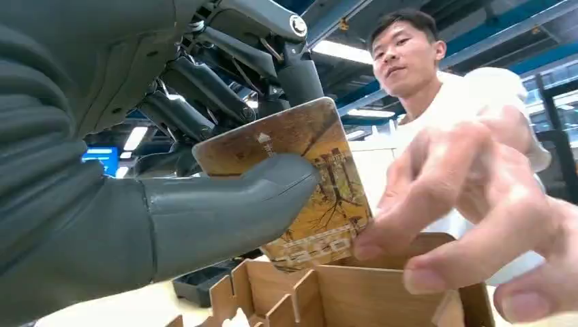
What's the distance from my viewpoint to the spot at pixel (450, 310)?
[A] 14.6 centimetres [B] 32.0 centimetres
[A] 14.6 centimetres
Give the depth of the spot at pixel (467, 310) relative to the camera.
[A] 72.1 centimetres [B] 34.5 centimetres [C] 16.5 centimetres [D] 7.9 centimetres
[C] 16.5 centimetres
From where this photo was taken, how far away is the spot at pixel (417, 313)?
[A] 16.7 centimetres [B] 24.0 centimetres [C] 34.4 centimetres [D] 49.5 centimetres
[A] 16.7 centimetres
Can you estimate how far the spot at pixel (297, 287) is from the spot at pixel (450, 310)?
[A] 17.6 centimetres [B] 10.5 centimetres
[B] 10.5 centimetres
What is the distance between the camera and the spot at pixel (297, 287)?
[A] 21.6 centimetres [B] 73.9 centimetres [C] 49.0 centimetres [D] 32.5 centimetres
[A] 21.6 centimetres
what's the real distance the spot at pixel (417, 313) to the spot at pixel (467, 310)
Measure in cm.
2.8 centimetres.
